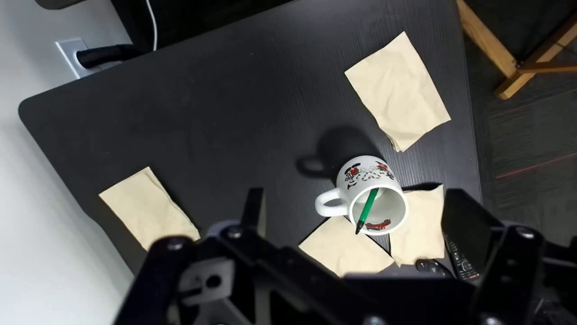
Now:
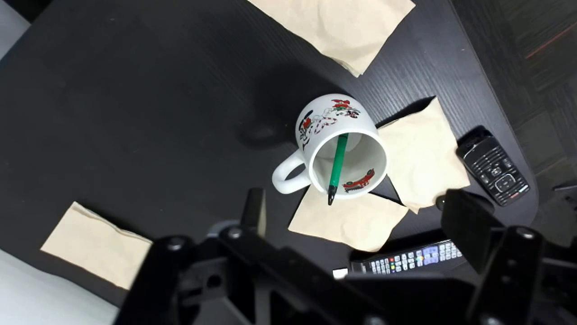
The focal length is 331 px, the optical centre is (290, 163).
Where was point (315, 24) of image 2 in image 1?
[383, 107]
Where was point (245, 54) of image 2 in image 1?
[327, 109]
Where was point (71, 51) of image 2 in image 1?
[211, 63]
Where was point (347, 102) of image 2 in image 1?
[385, 166]
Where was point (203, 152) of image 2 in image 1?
[265, 164]
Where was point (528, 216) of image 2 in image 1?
hidden
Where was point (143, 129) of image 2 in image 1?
[231, 132]
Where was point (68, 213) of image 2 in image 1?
[138, 174]
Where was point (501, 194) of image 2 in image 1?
[463, 272]
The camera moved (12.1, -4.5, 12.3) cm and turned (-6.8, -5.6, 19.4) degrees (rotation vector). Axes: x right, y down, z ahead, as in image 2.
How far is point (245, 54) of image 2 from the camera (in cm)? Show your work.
In image 1: (327, 109)
Lens distortion: small
Corrected for the turn = (327, 109) rotated by (6.8, 5.6, -19.4) degrees = (333, 52)
Parallax in x = 333 - 245 = 88 px
Pixels from centre = 333 - 290 = 43 px
Depth = (focal length * move right - pixels from centre * move ahead) / parallax = (331 * 12.1 - 43 * 12.3) / 88 = (4005.1 - 528.9) / 88 = 3476.2 / 88 = 39.5 cm
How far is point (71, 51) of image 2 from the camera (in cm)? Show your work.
In image 1: (211, 63)
Lens distortion: small
Corrected for the turn = (211, 63) rotated by (6.8, 5.6, -19.4) degrees = (206, 50)
Parallax in x = 206 - 71 = 135 px
Pixels from centre = 206 - 290 = -84 px
Depth = (focal length * move right - pixels from centre * move ahead) / parallax = (331 * 12.1 - (-84) * 12.3) / 135 = (4005.1 - (-1033.2)) / 135 = 5038.3 / 135 = 37.3 cm
